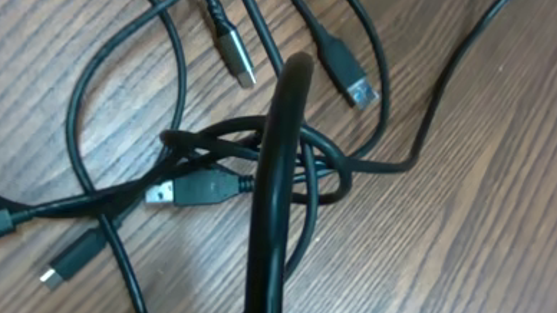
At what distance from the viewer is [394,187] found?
257 millimetres

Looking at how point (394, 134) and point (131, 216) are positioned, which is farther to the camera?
point (394, 134)

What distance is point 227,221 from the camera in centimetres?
22.6

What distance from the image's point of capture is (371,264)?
0.245 metres

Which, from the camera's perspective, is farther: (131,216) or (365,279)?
(365,279)

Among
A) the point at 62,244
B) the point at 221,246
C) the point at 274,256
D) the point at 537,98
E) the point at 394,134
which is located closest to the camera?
the point at 274,256

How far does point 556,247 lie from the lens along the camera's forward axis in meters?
0.283

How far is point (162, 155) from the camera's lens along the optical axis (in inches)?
8.72

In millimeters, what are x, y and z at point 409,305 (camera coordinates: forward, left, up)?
(248, -70, -80)

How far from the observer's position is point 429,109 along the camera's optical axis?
0.885ft

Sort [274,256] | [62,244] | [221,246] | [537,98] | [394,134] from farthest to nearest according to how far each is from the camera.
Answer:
[537,98]
[394,134]
[221,246]
[62,244]
[274,256]

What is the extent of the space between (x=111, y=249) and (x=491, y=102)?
0.230 meters

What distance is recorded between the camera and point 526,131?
0.951 feet

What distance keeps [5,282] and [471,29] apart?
0.285 meters

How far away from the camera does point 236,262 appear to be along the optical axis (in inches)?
8.82

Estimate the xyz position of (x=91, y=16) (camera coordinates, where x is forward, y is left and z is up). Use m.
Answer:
(0.224, 0.090, 0.067)

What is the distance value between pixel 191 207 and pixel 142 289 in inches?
1.73

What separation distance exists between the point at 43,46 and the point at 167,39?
0.057 m

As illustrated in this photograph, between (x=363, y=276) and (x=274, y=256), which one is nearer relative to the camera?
(x=274, y=256)

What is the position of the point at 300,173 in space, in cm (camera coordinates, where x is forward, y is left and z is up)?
(23.8, -1.1, -0.9)

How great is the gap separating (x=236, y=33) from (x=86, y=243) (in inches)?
4.84

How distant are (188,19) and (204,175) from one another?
82mm

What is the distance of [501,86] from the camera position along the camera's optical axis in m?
0.290
